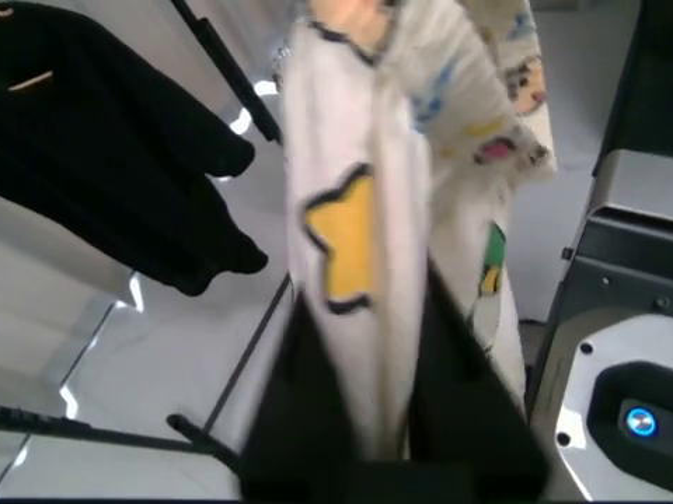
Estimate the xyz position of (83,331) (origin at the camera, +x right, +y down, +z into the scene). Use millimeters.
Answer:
(-851, 267, 1496)

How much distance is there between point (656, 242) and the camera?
0.318 meters

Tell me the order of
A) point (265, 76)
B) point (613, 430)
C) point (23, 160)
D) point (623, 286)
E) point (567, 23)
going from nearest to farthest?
point (613, 430), point (623, 286), point (23, 160), point (567, 23), point (265, 76)

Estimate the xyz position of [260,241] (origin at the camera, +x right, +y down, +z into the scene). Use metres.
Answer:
(-0.254, -0.034, 1.509)

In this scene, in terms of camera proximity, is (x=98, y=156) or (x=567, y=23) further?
(x=567, y=23)

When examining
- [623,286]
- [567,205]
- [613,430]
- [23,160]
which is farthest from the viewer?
[567,205]

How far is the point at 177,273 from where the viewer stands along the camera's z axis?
37.88 inches

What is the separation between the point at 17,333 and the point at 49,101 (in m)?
1.033

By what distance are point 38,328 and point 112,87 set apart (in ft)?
3.558

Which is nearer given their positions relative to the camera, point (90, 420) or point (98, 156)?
point (98, 156)

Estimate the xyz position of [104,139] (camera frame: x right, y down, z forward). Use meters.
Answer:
(-0.330, -0.161, 0.635)

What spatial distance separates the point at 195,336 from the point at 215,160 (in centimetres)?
84.0

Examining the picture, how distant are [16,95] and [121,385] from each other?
3.591ft

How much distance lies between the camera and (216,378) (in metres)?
1.318

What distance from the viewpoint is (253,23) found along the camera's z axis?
1759 mm

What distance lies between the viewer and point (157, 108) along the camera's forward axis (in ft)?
2.069

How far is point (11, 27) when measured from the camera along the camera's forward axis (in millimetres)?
506

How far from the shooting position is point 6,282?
124.0 cm

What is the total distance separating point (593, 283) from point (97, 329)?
1.592 m

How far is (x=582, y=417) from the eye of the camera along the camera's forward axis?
0.281 metres

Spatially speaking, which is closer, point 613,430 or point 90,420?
point 613,430

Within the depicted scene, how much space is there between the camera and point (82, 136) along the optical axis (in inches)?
24.55

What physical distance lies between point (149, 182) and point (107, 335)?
102.5cm
